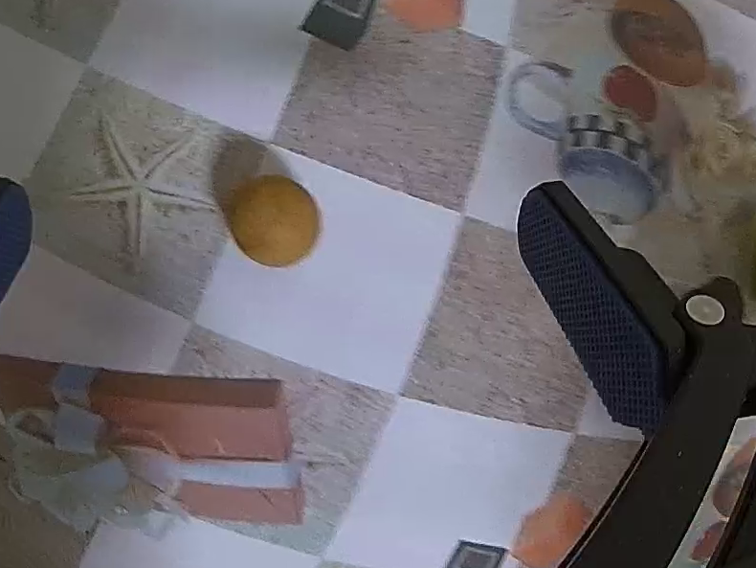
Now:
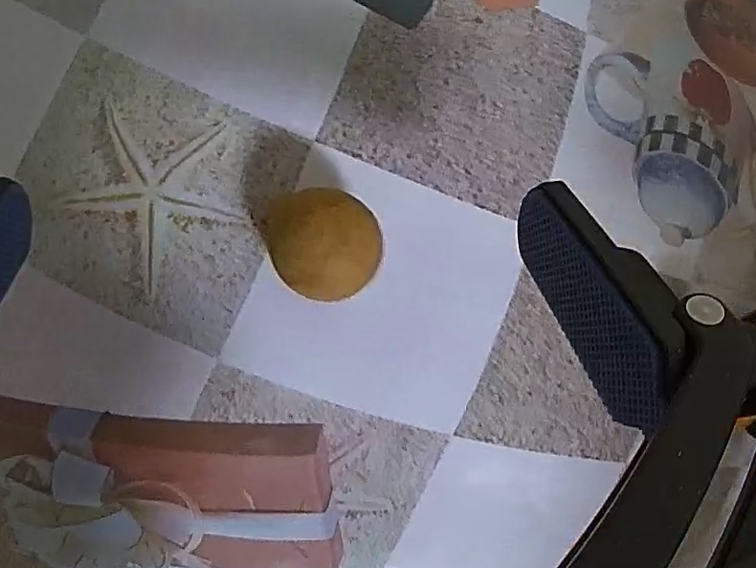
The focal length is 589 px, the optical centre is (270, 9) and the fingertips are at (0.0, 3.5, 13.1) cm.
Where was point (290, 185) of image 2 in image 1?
[249, 178]
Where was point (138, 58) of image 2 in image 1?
[128, 81]
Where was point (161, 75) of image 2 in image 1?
[146, 93]
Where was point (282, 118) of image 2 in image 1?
[243, 125]
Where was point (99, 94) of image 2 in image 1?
[97, 109]
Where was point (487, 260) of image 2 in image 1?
[419, 240]
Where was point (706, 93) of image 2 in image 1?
[631, 95]
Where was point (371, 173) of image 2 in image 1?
[317, 168]
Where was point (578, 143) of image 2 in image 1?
[501, 140]
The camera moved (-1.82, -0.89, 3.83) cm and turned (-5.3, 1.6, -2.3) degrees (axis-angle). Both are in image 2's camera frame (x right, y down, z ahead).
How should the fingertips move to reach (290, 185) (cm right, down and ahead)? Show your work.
In image 1: (249, 178)
Lens distortion: small
Corrected for the turn = (249, 178) rotated by (5.3, -1.6, 2.3) degrees = (228, 119)
Disparity in y = 119 - 185 = -66 px
Pixels from centre = 119 - 9 = 110 px
Depth = (focal length * move down - pixels from centre * move ahead) / disparity = (589 * (-0.89) - 110 * 3.83) / (-66) = (-524.21 - 421.3) / (-66) = -945.51 / (-66) = 14.3 cm
Right of the camera = (x - centre x) * depth / focal length = (290 - 270) * 14.3 / 589 = 0.5 cm
Down from the camera = (y - centre y) * depth / focal length = (185 - 9) * 14.3 / 589 = 4.3 cm
Offset = (right, down, depth) - fingertips = (0.5, 4.3, 14.3) - (0.0, 3.5, 13.1) = (0.5, 0.8, 1.2) cm
Would the fingertips close on that exact spot? maybe
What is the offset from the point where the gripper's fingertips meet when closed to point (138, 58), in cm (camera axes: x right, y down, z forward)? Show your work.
In image 1: (128, 81)
Lens distortion: small
Corrected for the turn = (128, 81) rotated by (5.3, -1.6, 2.3) degrees = (110, 20)
Disparity in y = 20 - 58 = -38 px
Pixels from centre = 20 - 9 = 11 px
Depth = (focal length * move down - pixels from centre * move ahead) / disparity = (589 * (-0.89) - 11 * 3.83) / (-38) = (-524.21 - 42.13) / (-38) = -566.34 / (-38) = 14.9 cm
Right of the camera = (x - centre x) * depth / focal length = (138 - 270) * 14.9 / 589 = -3.3 cm
Down from the camera = (y - centre y) * depth / focal length = (58 - 9) * 14.9 / 589 = 1.2 cm
Offset = (right, down, depth) - fingertips = (-3.3, 1.2, 14.9) - (0.0, 3.5, 13.1) = (-3.3, -2.3, 1.8) cm
Would the fingertips close on that exact spot? no
